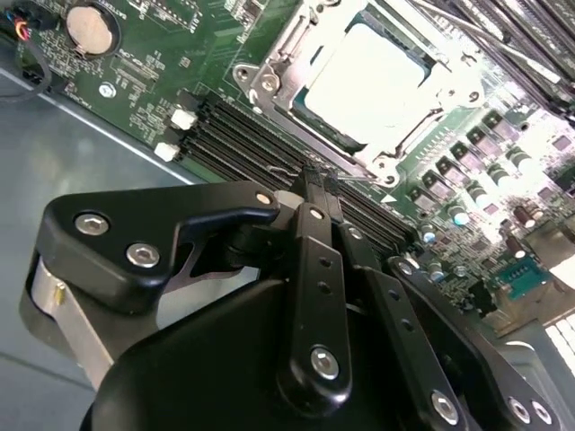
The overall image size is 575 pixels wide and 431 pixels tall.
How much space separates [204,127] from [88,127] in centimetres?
5.9

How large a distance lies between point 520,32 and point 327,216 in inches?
4.66

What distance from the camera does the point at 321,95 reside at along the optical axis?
164mm

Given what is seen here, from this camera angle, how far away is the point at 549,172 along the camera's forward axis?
18.5 centimetres

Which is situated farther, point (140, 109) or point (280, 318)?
point (140, 109)

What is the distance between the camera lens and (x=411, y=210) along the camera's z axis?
0.204m

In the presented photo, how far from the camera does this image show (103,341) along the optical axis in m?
0.063

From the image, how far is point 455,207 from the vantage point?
0.653ft

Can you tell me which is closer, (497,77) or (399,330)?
(399,330)

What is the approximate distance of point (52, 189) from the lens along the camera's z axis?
0.143 meters

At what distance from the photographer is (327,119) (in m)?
0.170

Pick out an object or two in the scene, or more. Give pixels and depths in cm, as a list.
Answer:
- cpu cover [269, 85]: 16.6 cm
- thin metal lever rod [358, 176]: 19.4 cm

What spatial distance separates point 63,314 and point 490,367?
0.097m

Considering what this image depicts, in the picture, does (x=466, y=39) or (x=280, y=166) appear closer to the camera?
(x=466, y=39)

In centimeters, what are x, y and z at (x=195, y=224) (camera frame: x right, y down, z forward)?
(-2.3, 0.3, 9.0)

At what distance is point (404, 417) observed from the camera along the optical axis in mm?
64

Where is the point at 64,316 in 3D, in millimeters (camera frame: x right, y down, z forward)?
(-45, 21, 71)

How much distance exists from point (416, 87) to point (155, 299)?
0.142 metres
